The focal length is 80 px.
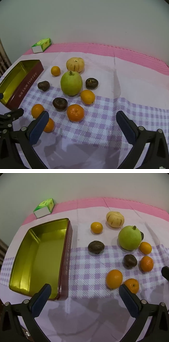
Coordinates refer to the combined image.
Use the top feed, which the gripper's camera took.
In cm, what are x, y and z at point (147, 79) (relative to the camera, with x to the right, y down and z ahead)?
(27.7, -2.7, 27.0)

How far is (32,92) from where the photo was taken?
0.242m

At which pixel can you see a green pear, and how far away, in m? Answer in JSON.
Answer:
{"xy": [71, 84], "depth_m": 0.192}

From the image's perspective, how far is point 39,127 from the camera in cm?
7.0

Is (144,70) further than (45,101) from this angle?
Yes

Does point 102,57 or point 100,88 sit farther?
point 102,57

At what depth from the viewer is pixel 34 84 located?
0.266 meters

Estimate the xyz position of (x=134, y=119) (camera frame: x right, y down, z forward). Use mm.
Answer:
(138, 92, 173)

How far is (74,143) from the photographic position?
0.145 m

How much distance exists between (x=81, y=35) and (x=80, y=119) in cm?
49.5

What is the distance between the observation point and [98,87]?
0.248 m

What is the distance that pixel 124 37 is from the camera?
0.394m

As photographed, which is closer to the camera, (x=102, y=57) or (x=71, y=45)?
(x=102, y=57)

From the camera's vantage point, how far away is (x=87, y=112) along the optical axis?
0.647 feet

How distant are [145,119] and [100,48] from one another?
416mm

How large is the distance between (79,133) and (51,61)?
0.342 meters

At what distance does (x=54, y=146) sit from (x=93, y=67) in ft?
0.982

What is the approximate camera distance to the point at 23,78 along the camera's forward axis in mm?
220
